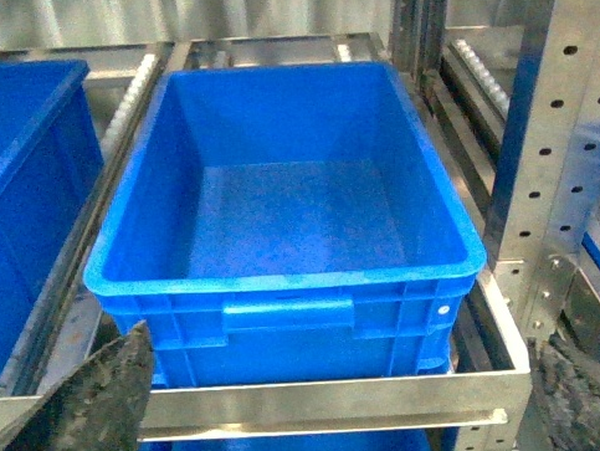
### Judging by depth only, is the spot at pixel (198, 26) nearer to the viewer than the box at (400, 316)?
no

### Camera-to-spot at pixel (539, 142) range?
18.2 inches

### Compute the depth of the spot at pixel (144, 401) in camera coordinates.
3.7 inches

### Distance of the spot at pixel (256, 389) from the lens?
16.7 inches

